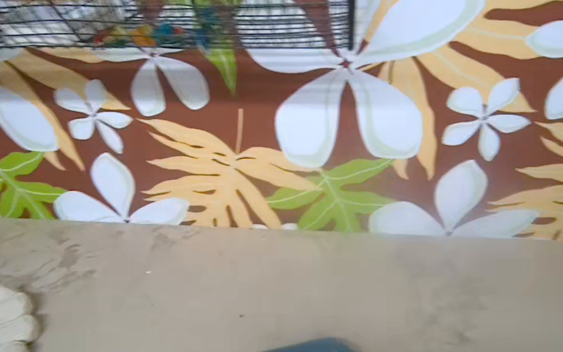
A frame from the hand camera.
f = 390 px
> Depth order question: does the spot at pixel column 255, row 193 come after the spot at pixel column 296, row 318 going away from the camera?
Yes
> What's the camera's distance to the spot at pixel column 141, row 344 in cm?
42.6 centimetres
> Give the 3D distance separating the spot at pixel column 16, row 313 and the spot at pixel column 255, row 193. Report lengths in cm.
32.0 centimetres
> I want to know how far the spot at pixel column 372, row 94 is from the camera. Report lengths in cm.
47.5 centimetres
> Compute the depth of the spot at pixel column 411, row 86 in camera coordinates. Report lengths in cm.
46.3 centimetres
> How much distance separates the camera from the spot at pixel column 198, row 323 in cm?
44.3 centimetres
